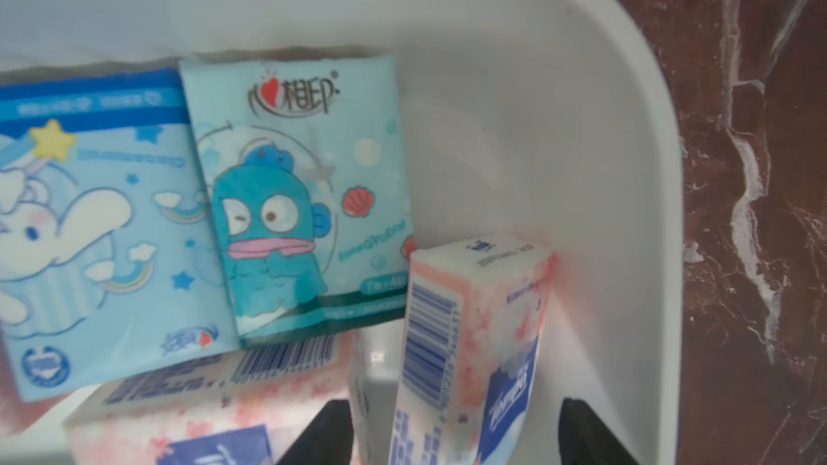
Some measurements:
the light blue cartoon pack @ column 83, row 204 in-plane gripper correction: Left by 0.09 meters; up by 0.05 meters.
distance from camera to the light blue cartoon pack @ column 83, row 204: 0.09 meters.
